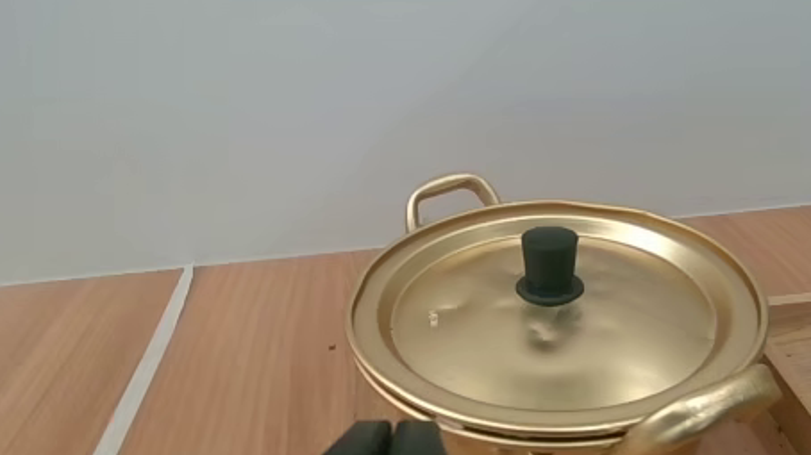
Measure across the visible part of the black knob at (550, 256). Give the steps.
Physical size ~ 3.1 cm
Edge pixels: (550, 227), (550, 306)
Size in the image = 306 - 227 = 79 px
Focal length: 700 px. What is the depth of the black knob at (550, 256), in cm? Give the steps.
Depth = focal length * physical size / size in the image = 700 * 3.1 / 79 = 27.5 cm
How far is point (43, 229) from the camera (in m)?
0.463
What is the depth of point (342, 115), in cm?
44.5
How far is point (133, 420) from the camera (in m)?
0.348
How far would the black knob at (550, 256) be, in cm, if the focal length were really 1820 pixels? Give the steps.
Depth = focal length * physical size / size in the image = 1820 * 3.1 / 79 = 71.4 cm
